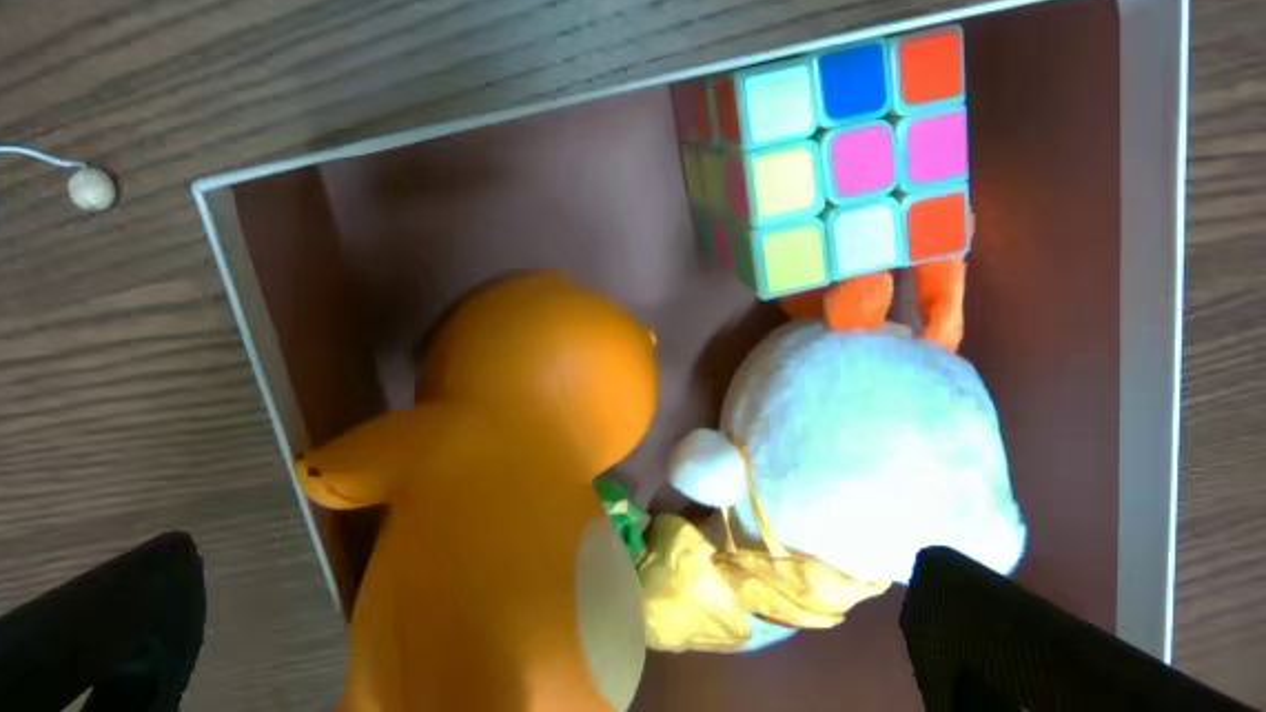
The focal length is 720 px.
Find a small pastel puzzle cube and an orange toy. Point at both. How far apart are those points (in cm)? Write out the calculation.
Small pastel puzzle cube: pixel (825, 136), depth: about 17.3 cm
Orange toy: pixel (499, 624), depth: about 12.6 cm
Offset across the image: about 12.2 cm
Depth offset = 17.3 - 12.6 = 4.7 cm
Distance = sqrt(offset across the image^2 + depth offset^2) = sqrt(12.2^2 + 4.7^2) = 13.1 cm
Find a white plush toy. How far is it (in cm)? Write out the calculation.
Location: (859, 411)
Edges: (829, 564), (903, 329)
Size in pixels = sqrt((903 - 829)^2 + (564 - 329)^2) = 246 px
Actual size: about 6.5 cm
Distance from the camera = focal length * actual size / size in pixels = 720 * 6.5 / 246 = 19.0 cm
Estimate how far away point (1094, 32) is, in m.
0.159
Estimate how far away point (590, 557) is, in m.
0.142
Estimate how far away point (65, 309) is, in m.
0.226
